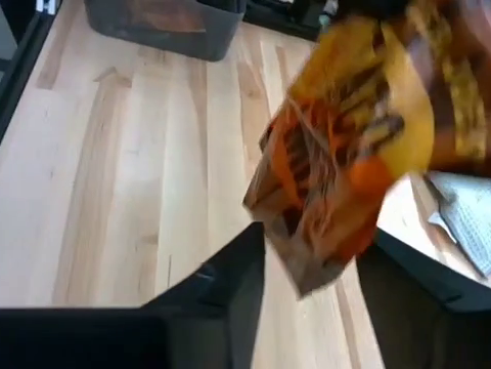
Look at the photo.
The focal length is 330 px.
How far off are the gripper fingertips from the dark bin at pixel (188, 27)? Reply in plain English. My estimate: 0.417 m.
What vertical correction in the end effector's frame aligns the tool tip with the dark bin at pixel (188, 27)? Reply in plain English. The gripper should go 0.095 m up.
